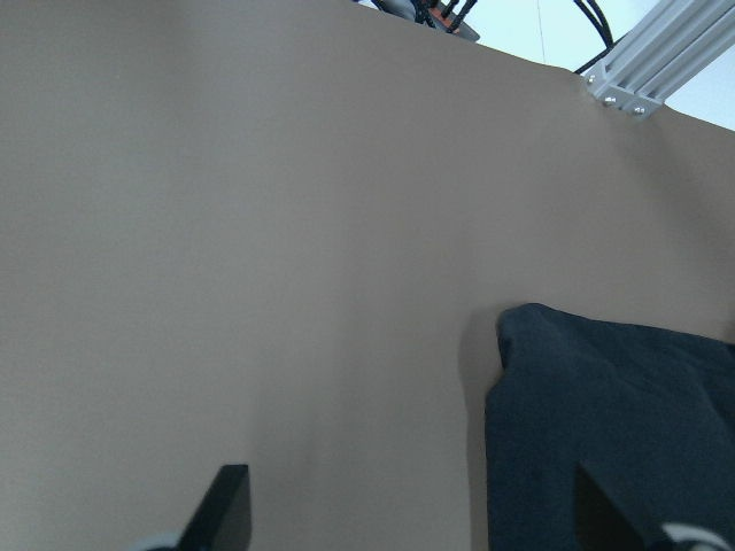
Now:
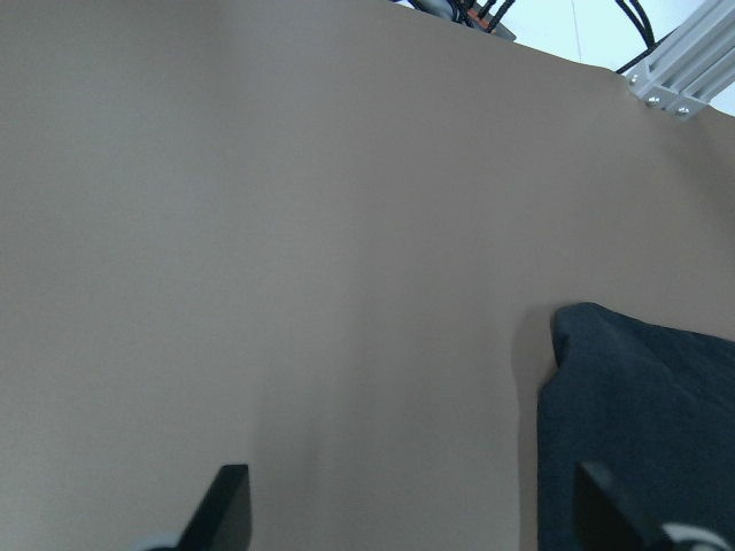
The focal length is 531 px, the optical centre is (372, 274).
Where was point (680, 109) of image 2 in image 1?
[636, 109]
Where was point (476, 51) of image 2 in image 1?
[436, 51]
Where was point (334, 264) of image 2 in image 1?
[292, 265]
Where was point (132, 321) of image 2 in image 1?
[87, 325]
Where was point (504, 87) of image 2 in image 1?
[464, 88]
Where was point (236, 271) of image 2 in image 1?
[192, 273]
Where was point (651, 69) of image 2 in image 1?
[608, 69]
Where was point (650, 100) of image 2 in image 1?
[607, 100]
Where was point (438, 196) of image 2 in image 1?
[397, 197]
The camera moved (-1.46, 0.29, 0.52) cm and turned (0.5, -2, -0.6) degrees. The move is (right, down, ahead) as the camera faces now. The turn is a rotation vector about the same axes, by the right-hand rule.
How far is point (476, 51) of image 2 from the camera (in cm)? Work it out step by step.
In image 1: (436, 51)
Lens distortion: small
Corrected for the turn = (436, 51) rotated by (-0.5, 2, 0.6) degrees = (457, 56)
Disparity in x = 457 - 476 = -19 px
Pixels from centre = 457 - 372 = 85 px
Depth = (focal length * move right - pixels from centre * move ahead) / disparity = (531 * (-1.46) - 85 * 0.52) / (-19) = (-775.26 - 44.2) / (-19) = -819.46 / (-19) = 43.1 cm
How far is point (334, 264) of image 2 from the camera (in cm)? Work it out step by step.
In image 1: (292, 265)
Lens distortion: small
Corrected for the turn = (292, 265) rotated by (-0.5, 2, 0.6) degrees = (311, 269)
Disparity in x = 311 - 334 = -23 px
Pixels from centre = 311 - 372 = -61 px
Depth = (focal length * move right - pixels from centre * move ahead) / disparity = (531 * (-1.46) - (-61) * 0.52) / (-23) = (-775.26 - (-31.72)) / (-23) = -743.54 / (-23) = 32.3 cm
